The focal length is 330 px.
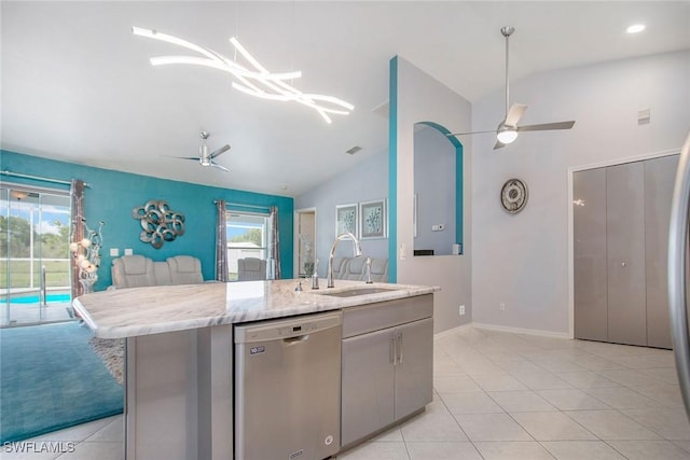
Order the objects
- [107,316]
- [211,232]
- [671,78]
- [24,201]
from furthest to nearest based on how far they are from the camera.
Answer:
[211,232] → [24,201] → [671,78] → [107,316]

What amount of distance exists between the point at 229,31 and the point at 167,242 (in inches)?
177

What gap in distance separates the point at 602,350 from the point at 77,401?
200 inches

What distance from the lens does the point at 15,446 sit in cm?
189

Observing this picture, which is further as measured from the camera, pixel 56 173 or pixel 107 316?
pixel 56 173

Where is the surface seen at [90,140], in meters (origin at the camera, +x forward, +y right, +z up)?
(4.64, -3.64, 1.28)

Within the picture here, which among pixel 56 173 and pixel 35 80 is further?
pixel 56 173

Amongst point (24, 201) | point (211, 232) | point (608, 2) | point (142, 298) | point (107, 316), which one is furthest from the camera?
point (211, 232)

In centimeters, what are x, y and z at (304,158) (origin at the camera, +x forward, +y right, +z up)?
(625, -78, 137)

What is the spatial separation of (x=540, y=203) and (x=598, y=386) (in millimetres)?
2454

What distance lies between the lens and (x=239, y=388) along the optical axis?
137cm

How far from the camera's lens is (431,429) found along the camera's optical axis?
208 cm

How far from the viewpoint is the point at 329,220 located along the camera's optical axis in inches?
295

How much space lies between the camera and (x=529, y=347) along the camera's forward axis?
3.83m

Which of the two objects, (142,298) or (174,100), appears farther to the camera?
(174,100)

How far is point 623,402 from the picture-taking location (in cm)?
241

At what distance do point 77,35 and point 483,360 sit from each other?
4.92 m

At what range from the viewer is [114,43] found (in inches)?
118

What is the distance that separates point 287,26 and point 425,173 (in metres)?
3.27

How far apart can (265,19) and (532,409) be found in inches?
151

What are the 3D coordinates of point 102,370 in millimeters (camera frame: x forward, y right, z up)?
(3029, -2256, -1306)

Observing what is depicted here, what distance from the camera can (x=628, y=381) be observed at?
2.79 meters

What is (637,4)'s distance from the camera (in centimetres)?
297
